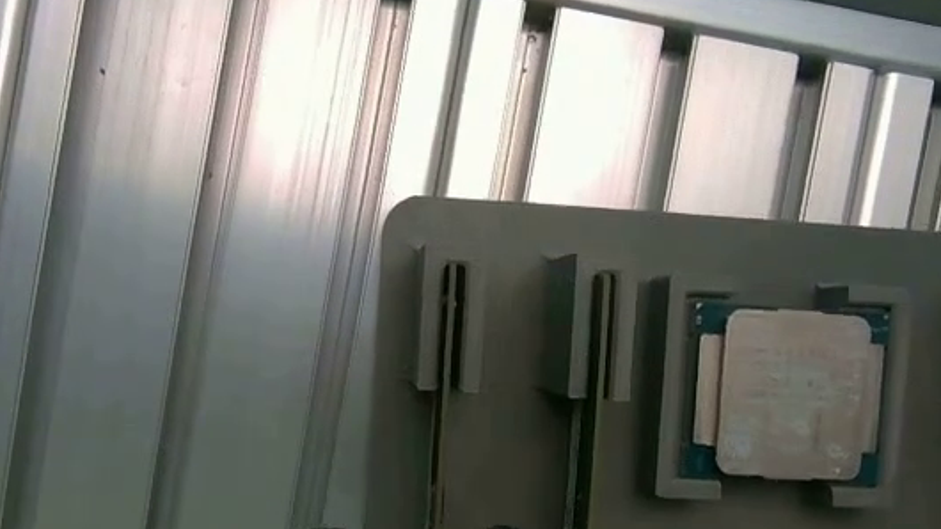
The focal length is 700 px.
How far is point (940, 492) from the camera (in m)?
0.193
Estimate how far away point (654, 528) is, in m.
0.190
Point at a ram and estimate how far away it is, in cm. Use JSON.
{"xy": [434, 467], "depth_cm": 17.7}
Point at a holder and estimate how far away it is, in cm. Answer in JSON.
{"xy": [513, 434], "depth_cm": 18.8}
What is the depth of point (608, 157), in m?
0.196
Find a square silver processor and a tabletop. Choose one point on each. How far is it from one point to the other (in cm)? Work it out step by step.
Square silver processor: at (792, 394), depth ≈ 17.7 cm
Tabletop: at (169, 254), depth ≈ 19.3 cm
Difference across the image ≈ 16.8 cm
Depth difference = 19.3 - 17.7 = 1.6 cm
Total distance = √(difference across the image² + depth difference²) = √(16.8² + 1.6²) = 16.9 cm
